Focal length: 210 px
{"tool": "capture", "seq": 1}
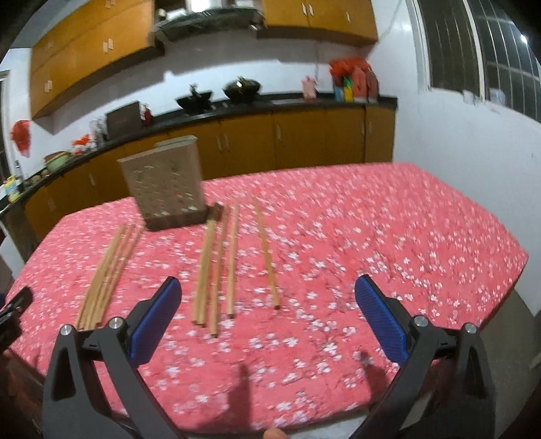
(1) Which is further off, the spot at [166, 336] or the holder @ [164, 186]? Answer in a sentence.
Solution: The holder @ [164, 186] is deeper.
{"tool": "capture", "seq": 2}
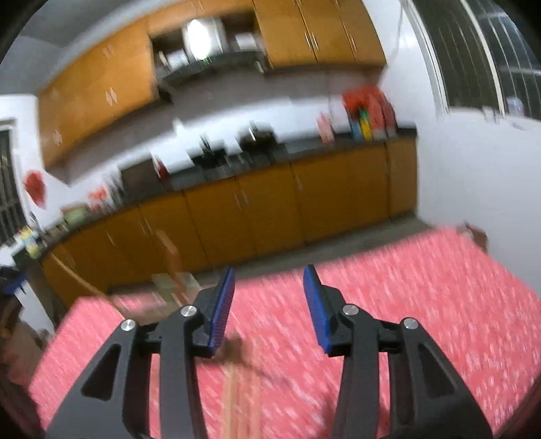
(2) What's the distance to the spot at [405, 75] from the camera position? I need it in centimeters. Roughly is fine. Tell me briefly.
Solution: Estimated at 118cm.
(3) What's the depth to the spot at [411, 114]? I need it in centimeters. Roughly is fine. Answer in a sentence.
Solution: I'd estimate 134cm.
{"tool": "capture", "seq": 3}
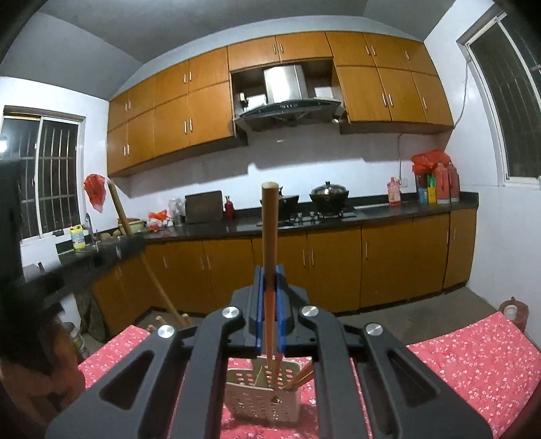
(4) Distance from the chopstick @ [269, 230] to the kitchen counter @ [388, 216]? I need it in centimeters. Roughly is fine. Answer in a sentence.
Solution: My estimate is 143cm.
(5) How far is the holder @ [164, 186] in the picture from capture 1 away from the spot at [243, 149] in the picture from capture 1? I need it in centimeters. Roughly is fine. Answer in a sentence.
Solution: It's about 122cm.
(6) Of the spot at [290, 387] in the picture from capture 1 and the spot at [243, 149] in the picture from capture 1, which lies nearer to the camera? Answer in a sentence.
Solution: I'd say the spot at [290, 387] in the picture from capture 1.
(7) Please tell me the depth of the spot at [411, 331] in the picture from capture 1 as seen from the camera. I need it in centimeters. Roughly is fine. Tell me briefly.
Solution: Roughly 6cm.
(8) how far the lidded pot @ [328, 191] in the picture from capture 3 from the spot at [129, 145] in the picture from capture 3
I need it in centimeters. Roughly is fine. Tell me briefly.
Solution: 199cm or so.
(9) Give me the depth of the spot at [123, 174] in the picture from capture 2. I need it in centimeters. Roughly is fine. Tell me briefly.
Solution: About 166cm from the camera.
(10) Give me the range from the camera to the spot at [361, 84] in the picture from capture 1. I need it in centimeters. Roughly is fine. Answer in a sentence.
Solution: That's 148cm.
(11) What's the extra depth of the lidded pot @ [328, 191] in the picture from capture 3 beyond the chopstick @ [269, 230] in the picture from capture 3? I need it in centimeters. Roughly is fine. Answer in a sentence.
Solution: The lidded pot @ [328, 191] in the picture from capture 3 sits 142cm further back.
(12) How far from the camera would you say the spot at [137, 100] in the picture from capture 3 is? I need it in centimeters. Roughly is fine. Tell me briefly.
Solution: Maybe 163cm.
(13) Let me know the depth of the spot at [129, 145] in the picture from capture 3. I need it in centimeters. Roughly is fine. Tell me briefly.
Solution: 171cm from the camera.
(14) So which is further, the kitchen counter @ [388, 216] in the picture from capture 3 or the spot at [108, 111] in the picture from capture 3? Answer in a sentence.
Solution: The spot at [108, 111] in the picture from capture 3 is more distant.
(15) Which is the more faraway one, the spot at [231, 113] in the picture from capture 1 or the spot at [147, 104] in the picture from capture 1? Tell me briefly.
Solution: Farther: the spot at [147, 104] in the picture from capture 1
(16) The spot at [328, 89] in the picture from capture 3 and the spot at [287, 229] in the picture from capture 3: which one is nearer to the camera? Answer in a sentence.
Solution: That would be the spot at [287, 229] in the picture from capture 3.
